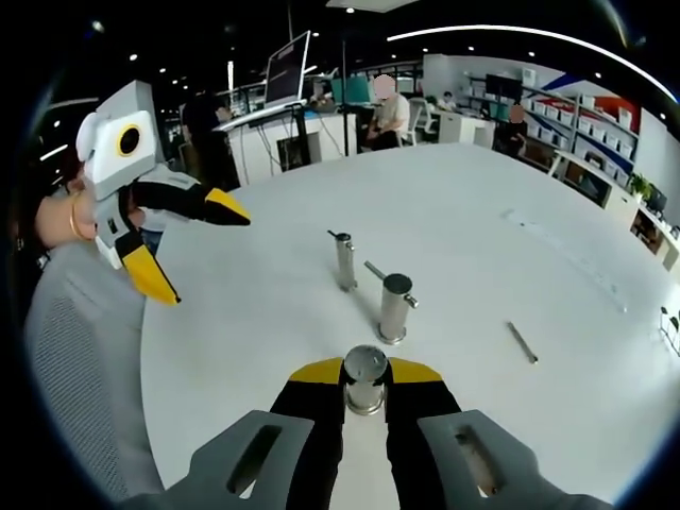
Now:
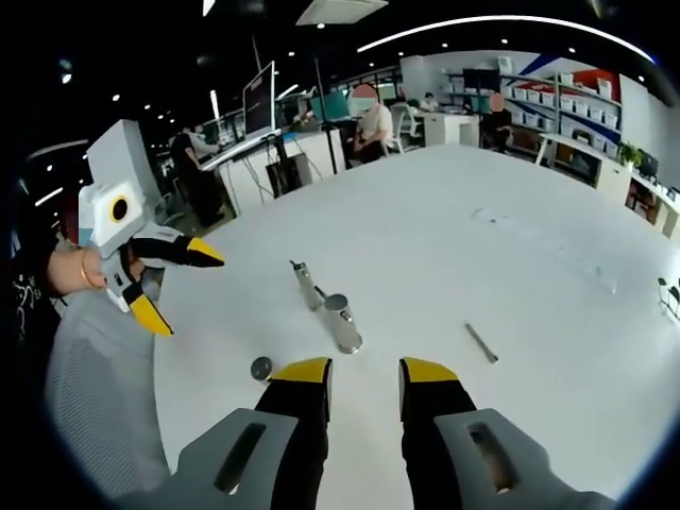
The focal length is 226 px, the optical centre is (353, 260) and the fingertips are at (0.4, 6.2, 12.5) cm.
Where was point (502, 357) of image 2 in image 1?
[540, 358]
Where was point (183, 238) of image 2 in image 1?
[200, 187]
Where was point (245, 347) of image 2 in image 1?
[257, 328]
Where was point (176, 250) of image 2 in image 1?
[190, 201]
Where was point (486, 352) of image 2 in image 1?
[527, 352]
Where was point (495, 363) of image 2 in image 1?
[535, 364]
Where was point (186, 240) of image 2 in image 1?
[204, 190]
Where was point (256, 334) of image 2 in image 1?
[272, 313]
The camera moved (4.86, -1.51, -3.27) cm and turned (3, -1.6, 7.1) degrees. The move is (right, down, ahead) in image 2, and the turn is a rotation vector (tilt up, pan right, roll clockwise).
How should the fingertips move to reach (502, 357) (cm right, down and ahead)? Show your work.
In image 1: (540, 358)
Lens distortion: too large to triangulate
Depth ~ 16.6 cm
Right of the camera ~ 14.1 cm
Down from the camera ~ 9.2 cm
Offset = (right, down, depth) - fingertips = (14.1, 9.2, 16.6) - (0.4, 6.2, 12.5) = (13.7, 3.0, 4.1) cm
Between the fingers? no
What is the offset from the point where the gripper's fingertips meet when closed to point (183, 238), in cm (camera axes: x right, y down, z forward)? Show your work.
In image 1: (200, 187)
Lens distortion: too large to triangulate
Depth ~ 20.2 cm
Right of the camera ~ -19.2 cm
Down from the camera ~ -2.5 cm
Offset = (right, down, depth) - fingertips = (-19.2, -2.5, 20.2) - (0.4, 6.2, 12.5) = (-19.6, -8.7, 7.7) cm
Between the fingers? no
